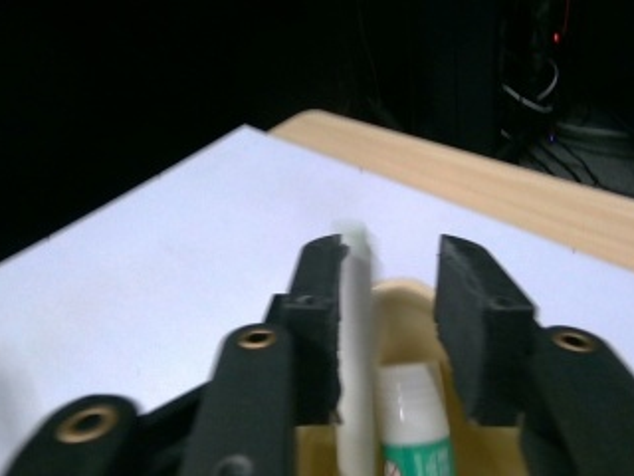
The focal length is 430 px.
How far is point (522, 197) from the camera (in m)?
0.355
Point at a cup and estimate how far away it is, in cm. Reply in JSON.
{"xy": [411, 298], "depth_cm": 14.4}
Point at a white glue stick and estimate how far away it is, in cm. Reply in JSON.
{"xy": [413, 417], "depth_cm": 14.6}
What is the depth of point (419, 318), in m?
0.147
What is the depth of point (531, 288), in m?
0.262
